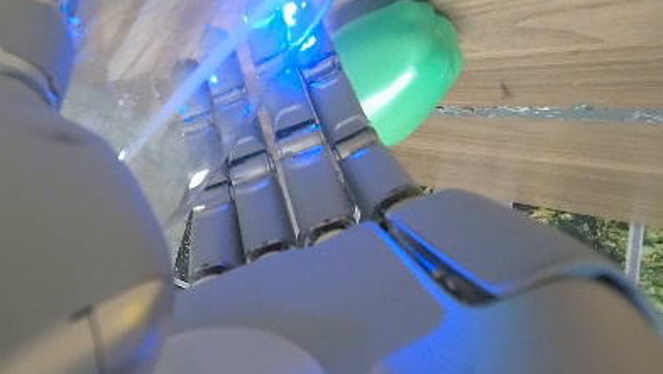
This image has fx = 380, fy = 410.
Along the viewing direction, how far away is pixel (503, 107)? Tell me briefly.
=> Somewhere near 29.9 cm.
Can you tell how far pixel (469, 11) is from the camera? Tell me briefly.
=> 20.7 cm.
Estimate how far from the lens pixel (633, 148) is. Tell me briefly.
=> About 30.7 cm from the camera.
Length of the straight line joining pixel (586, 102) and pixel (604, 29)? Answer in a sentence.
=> They're about 7.3 cm apart.
